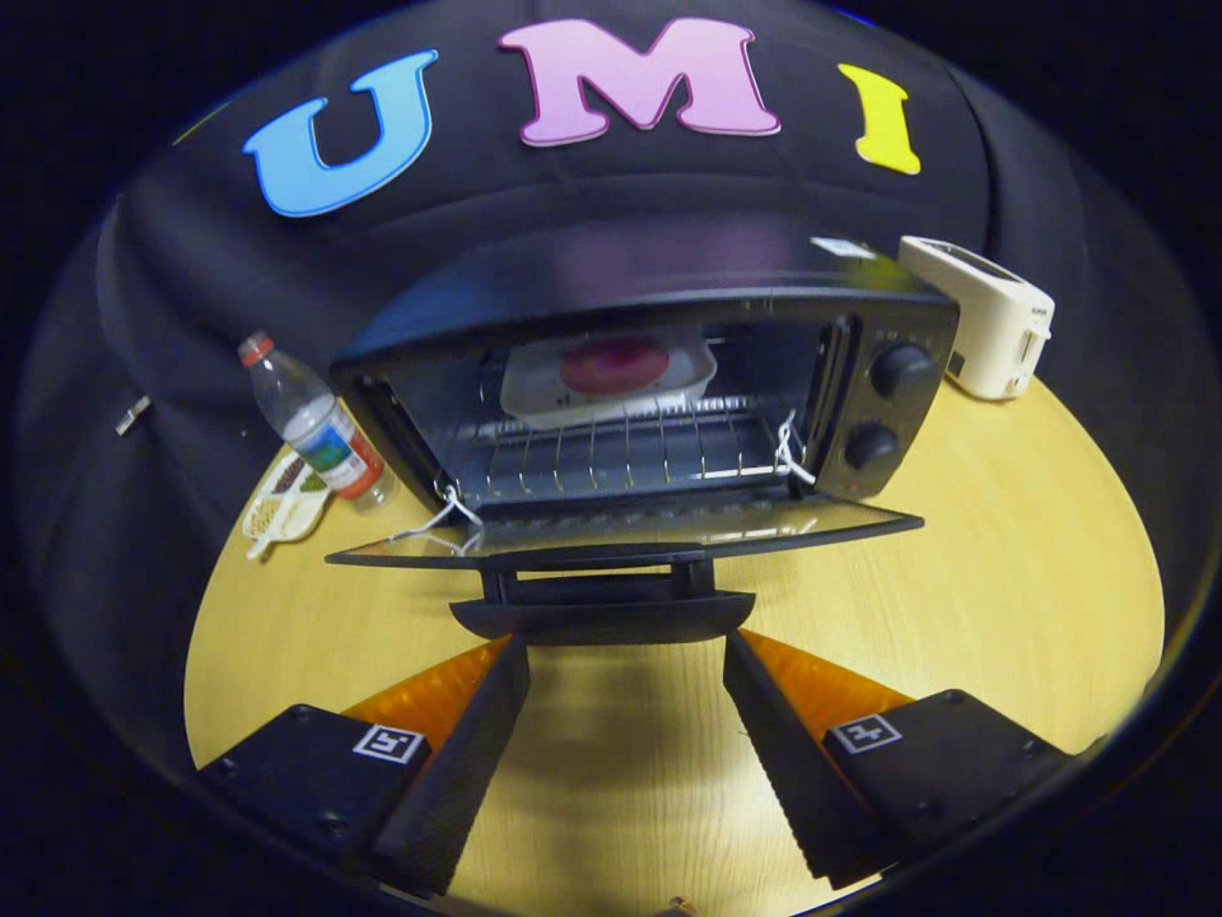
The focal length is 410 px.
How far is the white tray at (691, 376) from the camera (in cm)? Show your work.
Physical size ≈ 18.2 cm
Opposite edges: (500, 389), (715, 364)
Size in pixels = sqrt((715 - 500)^2 + (389 - 364)^2) = 216 px
Distance from the camera = focal length * physical size / size in pixels = 410 * 18.2 / 216 = 34.5 cm
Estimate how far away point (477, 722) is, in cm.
8.1
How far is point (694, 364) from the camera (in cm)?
33.1
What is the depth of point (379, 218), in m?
0.421
